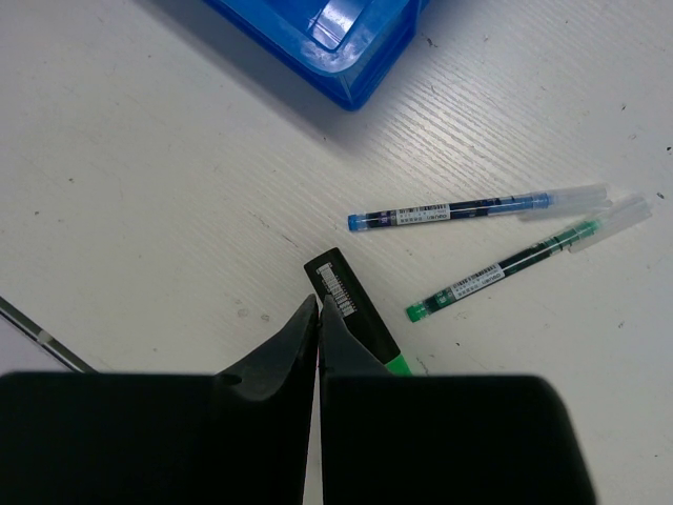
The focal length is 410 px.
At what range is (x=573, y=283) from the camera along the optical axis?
232 millimetres

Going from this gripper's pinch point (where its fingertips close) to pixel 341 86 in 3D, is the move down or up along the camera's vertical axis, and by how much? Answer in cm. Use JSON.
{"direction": "up", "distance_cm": 9.8}

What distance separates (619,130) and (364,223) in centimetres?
14.6

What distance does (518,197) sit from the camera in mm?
227

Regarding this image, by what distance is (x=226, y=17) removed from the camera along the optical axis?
0.238 m

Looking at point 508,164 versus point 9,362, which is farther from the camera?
point 9,362

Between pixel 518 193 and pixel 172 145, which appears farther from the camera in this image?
pixel 172 145

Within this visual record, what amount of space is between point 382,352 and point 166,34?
230 millimetres

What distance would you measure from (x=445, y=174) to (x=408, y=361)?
113 mm

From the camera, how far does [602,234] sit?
0.226 meters

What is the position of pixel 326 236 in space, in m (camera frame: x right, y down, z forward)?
(-0.006, -0.014, 0.249)

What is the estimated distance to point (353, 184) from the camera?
242 millimetres

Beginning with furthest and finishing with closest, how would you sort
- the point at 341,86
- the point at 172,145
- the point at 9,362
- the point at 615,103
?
the point at 9,362 > the point at 172,145 > the point at 615,103 > the point at 341,86

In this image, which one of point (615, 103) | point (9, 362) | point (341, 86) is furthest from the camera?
point (9, 362)

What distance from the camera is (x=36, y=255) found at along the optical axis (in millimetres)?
279

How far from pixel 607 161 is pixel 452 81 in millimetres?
95

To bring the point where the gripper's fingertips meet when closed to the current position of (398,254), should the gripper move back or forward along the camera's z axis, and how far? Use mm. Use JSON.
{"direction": "forward", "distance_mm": 94}

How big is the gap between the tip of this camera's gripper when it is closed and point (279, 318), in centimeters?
11.6

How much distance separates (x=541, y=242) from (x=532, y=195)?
0.027 metres

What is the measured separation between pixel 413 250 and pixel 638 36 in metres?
0.160

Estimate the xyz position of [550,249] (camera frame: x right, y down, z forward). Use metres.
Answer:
(0.120, -0.005, 0.229)

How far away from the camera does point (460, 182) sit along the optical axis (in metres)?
0.234

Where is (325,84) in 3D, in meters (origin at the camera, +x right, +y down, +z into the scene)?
(-0.006, -0.092, 0.217)

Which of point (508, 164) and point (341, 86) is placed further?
point (508, 164)

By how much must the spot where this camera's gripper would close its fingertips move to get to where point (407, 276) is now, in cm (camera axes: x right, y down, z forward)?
(4.8, -0.6, 9.5)

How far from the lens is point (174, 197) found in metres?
0.259

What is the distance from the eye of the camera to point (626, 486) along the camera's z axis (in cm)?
24.2
